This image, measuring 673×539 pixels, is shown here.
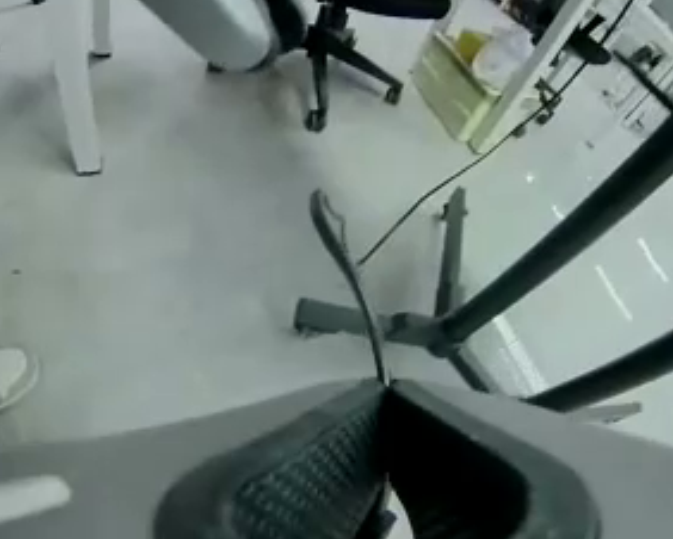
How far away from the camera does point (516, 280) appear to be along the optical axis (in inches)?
18.43

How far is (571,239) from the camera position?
1.251 feet

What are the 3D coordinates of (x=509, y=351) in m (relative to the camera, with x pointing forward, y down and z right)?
(0.797, 0.207, 0.404)

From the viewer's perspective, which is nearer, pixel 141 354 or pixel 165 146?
pixel 141 354

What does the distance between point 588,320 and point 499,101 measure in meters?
0.763

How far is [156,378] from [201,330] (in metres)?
0.107

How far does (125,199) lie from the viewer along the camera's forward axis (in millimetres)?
675

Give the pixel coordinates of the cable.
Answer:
(342,261)

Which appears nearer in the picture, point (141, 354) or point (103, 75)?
point (141, 354)

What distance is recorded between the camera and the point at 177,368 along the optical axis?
571 mm

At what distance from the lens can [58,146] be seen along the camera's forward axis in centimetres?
66.9

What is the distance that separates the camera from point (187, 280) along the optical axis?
64.7cm

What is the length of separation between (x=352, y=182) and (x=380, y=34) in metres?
1.071

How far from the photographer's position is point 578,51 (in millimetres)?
1212

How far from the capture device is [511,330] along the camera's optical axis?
832 millimetres

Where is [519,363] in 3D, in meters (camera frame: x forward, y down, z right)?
(0.785, 0.236, 0.423)

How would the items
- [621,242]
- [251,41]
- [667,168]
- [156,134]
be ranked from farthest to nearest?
[621,242] > [156,134] > [667,168] > [251,41]

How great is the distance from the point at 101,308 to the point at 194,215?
0.250m
